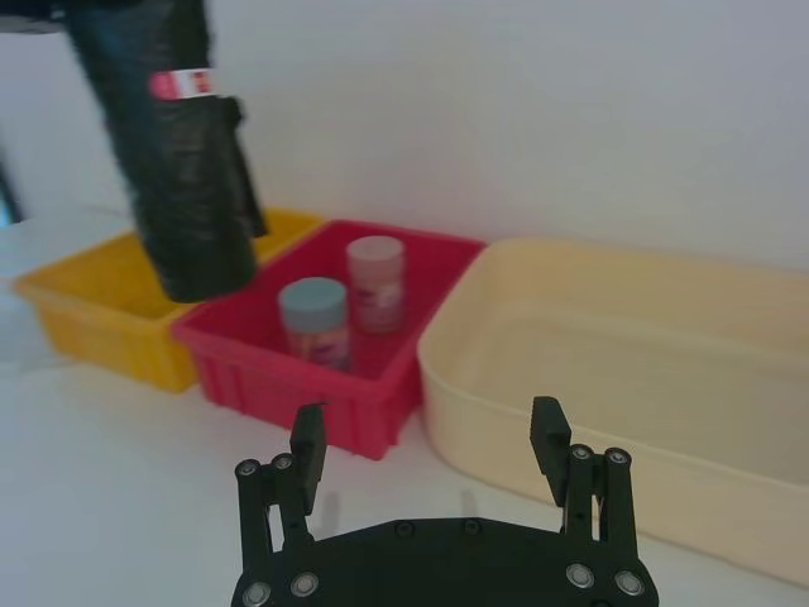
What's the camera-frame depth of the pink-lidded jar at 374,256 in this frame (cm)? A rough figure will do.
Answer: Roughly 44 cm from the viewpoint.
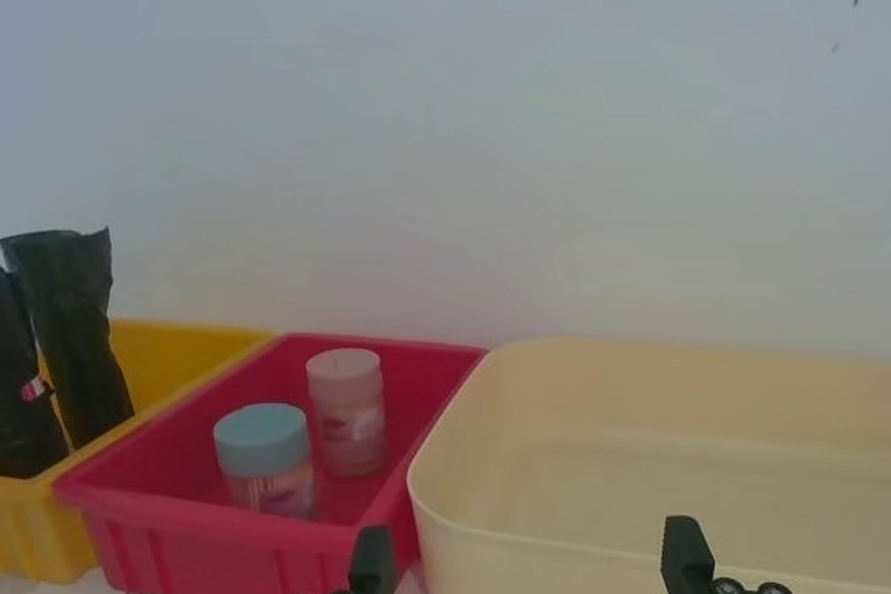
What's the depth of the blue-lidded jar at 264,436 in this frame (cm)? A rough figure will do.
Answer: Roughly 35 cm from the viewpoint.
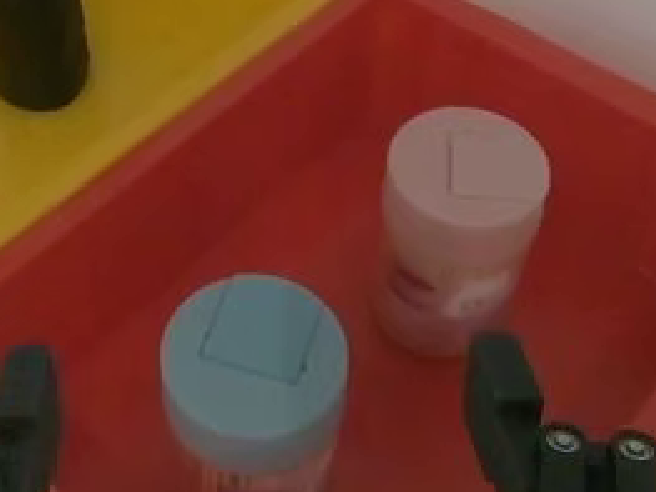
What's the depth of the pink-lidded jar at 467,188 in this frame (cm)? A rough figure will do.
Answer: Roughly 30 cm from the viewpoint.
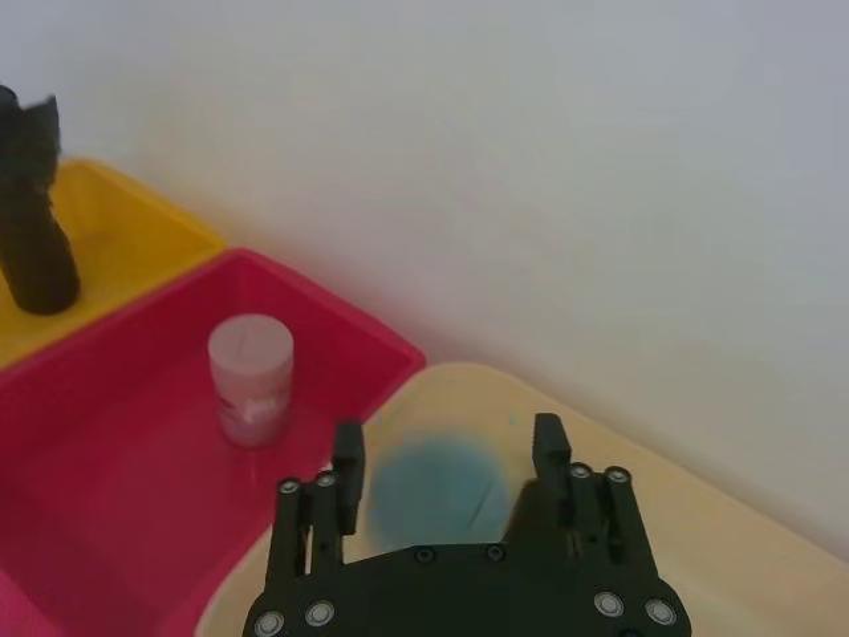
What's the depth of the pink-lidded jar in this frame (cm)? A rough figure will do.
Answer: Roughly 33 cm from the viewpoint.
